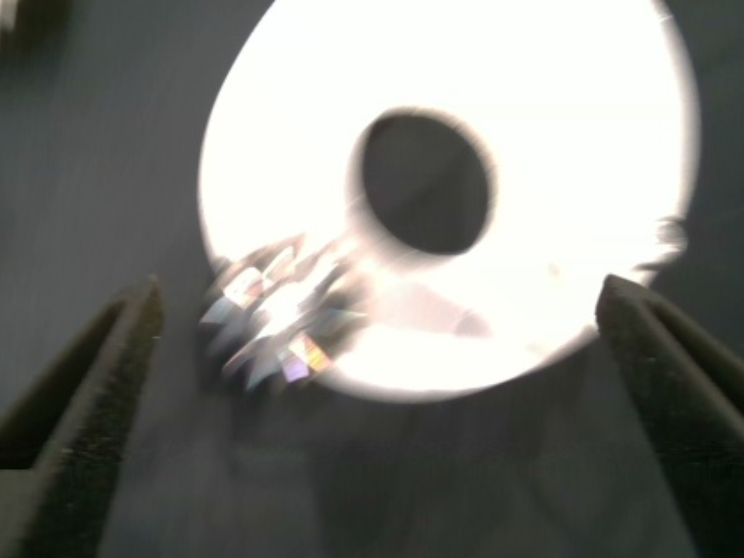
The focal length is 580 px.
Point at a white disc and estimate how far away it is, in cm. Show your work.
Position in the image: (553, 77)
Endpoints: (201, 200), (686, 200)
Span in the image = 686 − 201 = 485 px
True span ≈ 14.8 cm
Depth = focal length × true span ÷ span in the image = 580 × 14.8 ÷ 485 = 17.7 cm
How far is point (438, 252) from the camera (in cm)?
18.4
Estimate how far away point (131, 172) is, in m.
0.193
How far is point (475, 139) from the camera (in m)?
0.175
